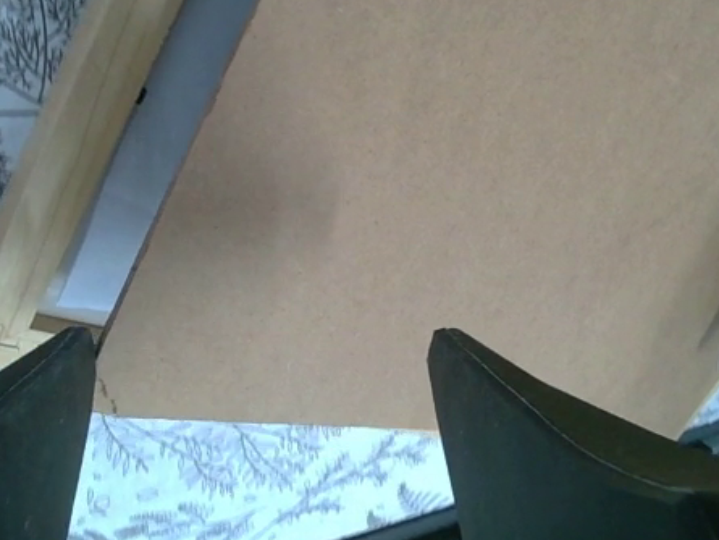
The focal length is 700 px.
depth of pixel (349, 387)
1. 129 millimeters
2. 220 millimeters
2.

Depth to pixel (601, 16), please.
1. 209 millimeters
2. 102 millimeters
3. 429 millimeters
1.

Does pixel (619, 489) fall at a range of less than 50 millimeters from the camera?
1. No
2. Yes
1.

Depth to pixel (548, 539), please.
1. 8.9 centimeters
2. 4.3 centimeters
1.

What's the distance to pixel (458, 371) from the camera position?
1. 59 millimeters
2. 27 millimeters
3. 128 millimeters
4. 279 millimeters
3.

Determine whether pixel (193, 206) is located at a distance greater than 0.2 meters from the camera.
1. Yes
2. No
2.

